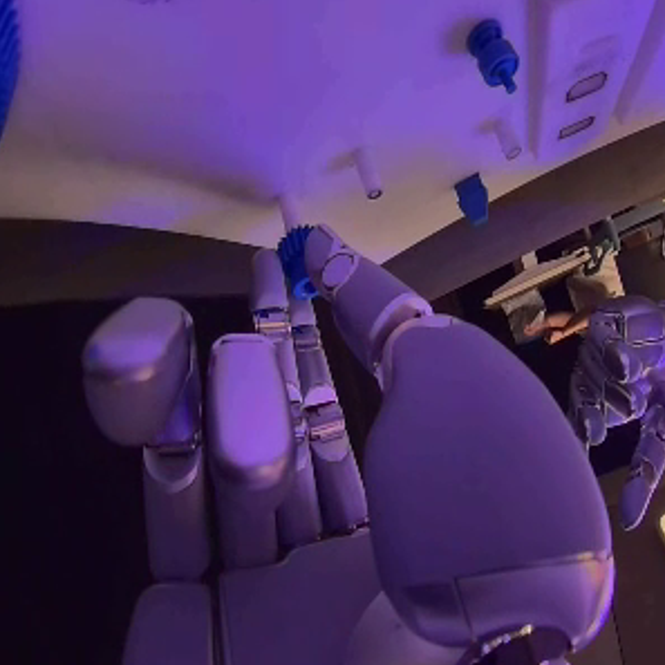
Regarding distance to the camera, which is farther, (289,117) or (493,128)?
(493,128)

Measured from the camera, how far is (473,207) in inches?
6.87

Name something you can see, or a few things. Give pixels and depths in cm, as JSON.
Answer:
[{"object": "thin peg", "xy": [363, 169], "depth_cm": 12.8}]

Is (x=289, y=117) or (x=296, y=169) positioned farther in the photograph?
(x=296, y=169)

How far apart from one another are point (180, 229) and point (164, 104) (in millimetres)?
63

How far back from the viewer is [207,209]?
0.127 metres

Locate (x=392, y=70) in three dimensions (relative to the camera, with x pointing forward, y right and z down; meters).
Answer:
(0.091, 0.019, -0.074)

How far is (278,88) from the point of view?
8.6 centimetres

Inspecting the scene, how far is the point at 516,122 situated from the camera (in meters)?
0.130

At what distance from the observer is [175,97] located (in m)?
0.074

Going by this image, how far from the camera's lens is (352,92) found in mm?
96

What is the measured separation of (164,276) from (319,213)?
10.0cm

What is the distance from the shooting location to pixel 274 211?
0.151 meters

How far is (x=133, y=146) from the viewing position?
0.267 feet

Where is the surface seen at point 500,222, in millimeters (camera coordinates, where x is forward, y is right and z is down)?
(291, 181, -100)

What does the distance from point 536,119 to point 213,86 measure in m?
0.154

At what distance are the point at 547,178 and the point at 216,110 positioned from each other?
25.6 centimetres

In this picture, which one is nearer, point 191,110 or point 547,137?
point 191,110
